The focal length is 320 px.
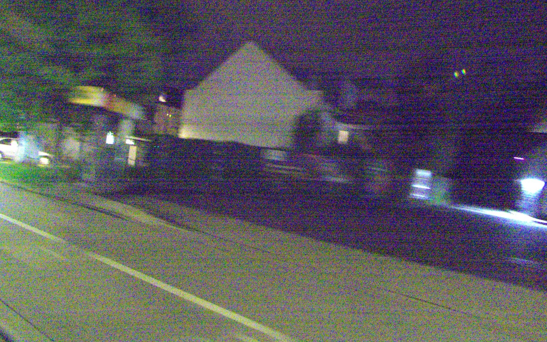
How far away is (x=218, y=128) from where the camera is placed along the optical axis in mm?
21304

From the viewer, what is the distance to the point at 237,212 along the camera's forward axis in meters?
8.57

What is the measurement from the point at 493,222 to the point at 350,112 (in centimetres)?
1017

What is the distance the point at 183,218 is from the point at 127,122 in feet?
18.8

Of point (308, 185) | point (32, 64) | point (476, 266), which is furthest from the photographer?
point (308, 185)

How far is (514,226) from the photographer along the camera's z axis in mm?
13627

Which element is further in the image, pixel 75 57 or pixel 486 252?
pixel 75 57

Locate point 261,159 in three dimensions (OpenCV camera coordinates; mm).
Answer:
(-492, -429, 12906)

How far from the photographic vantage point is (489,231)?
433 inches

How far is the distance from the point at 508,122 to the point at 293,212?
3441 cm

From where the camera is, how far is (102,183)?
910cm

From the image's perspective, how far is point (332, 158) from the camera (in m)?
13.5

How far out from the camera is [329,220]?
928 centimetres

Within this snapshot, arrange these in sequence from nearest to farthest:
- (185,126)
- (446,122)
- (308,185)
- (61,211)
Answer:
(61,211), (308,185), (185,126), (446,122)

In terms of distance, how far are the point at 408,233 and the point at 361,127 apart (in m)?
14.2

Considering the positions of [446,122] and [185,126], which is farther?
[446,122]

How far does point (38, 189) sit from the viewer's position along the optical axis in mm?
8308

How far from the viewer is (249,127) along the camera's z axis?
20.1m

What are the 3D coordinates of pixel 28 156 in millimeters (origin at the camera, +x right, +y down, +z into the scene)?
(-11073, -636, 14199)

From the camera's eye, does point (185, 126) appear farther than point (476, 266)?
Yes

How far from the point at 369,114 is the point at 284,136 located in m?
5.97

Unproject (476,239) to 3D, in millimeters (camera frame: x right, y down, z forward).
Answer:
(5423, 1766, 8831)

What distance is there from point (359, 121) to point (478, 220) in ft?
29.9
